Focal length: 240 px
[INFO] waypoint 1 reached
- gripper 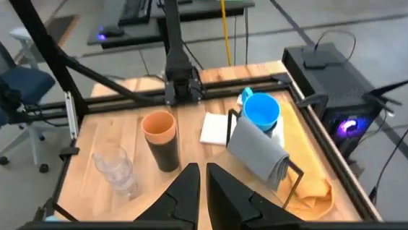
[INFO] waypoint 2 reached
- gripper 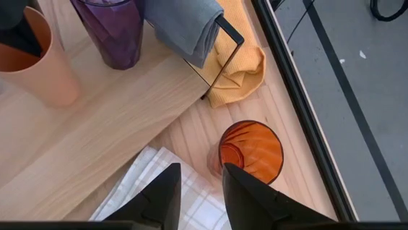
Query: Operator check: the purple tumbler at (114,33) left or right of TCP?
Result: Pretty sure it's left.
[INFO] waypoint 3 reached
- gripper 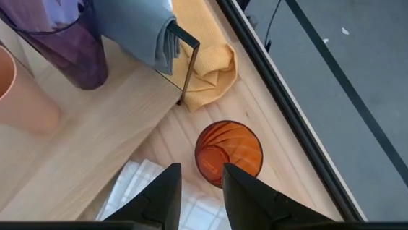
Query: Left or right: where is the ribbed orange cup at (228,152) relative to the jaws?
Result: I'm going with right.
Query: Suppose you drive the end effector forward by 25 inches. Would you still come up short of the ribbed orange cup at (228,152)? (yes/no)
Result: No.
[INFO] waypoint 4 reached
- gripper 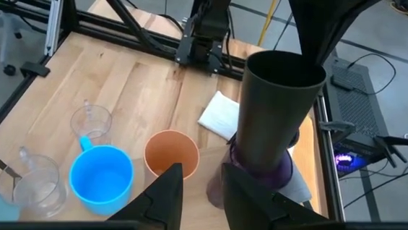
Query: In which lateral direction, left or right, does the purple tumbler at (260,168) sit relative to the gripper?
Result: right
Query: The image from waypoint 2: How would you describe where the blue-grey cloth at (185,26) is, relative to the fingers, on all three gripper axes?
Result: 0.3 inches left, 3.0 inches up and 8.3 inches forward to get there.
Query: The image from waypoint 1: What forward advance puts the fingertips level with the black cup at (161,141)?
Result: The black cup at (161,141): 15.7 inches.
